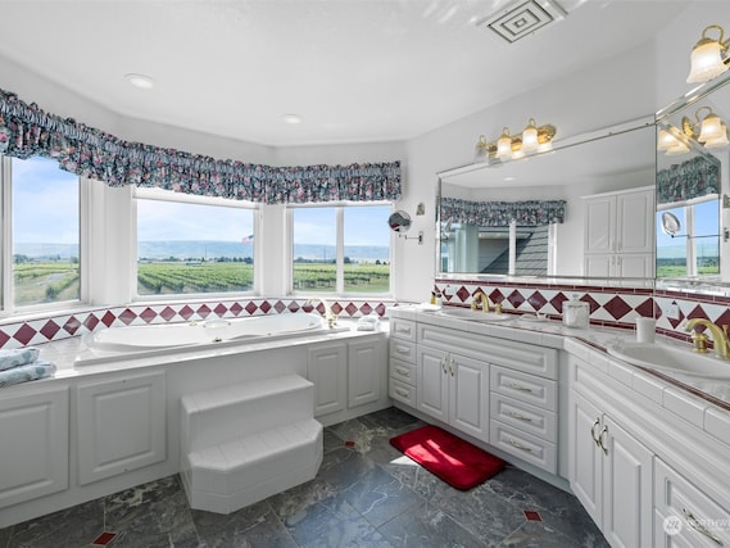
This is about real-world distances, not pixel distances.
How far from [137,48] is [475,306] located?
2844 millimetres

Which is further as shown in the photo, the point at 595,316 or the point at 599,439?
the point at 595,316

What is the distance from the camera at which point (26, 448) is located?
1594 millimetres

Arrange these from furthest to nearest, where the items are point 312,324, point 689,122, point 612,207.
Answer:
point 312,324 → point 612,207 → point 689,122

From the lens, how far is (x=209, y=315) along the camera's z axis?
3.27 m

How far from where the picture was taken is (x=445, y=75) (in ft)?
7.59

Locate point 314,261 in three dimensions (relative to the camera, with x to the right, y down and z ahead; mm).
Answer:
(-558, -141, 3751)

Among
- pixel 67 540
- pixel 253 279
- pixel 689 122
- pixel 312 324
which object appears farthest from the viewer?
pixel 253 279

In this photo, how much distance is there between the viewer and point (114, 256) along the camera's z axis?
283cm

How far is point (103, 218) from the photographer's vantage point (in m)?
2.73

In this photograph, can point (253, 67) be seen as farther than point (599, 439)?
Yes

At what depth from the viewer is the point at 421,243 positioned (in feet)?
11.0

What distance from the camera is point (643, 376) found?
4.25ft

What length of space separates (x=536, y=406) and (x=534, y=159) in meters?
1.67

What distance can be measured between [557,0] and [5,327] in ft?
11.7

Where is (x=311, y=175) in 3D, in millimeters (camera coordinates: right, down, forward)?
(-561, -1012, 3506)

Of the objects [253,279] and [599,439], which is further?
[253,279]

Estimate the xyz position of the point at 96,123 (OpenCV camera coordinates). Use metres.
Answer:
(-2.10, -1.17, 2.59)

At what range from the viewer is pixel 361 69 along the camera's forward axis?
2226 mm

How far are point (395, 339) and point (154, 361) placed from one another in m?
1.76

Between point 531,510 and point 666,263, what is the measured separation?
1475 mm

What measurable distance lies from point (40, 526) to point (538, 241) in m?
3.29

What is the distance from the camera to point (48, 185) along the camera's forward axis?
2435mm
